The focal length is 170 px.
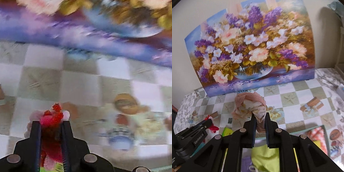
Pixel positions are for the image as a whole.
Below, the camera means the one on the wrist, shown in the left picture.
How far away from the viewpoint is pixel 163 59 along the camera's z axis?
36.2 cm

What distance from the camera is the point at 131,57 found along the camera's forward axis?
0.352m

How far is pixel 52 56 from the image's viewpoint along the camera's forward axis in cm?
30.6

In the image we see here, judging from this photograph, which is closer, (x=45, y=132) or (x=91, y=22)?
(x=45, y=132)

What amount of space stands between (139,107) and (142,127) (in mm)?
38

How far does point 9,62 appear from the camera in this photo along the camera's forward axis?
0.275 meters

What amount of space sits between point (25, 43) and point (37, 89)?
0.106 m

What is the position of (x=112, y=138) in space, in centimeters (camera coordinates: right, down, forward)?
(4.4, 8.1, 25.5)

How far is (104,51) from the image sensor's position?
33.6 centimetres

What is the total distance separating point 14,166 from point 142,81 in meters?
0.306

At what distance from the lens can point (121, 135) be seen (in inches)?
10.30

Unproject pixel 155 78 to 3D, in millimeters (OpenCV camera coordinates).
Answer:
(153, -16, 348)

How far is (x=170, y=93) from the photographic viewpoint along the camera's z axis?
1.107 ft

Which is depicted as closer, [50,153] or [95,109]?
[50,153]

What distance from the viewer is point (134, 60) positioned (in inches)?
14.10

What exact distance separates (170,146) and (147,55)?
0.191 m

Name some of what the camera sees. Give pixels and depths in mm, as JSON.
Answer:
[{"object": "checkered tablecloth", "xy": [0, 69], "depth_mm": 263}, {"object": "small red plush toy", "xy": [53, 136], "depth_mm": 120}]

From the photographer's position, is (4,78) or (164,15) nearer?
(4,78)
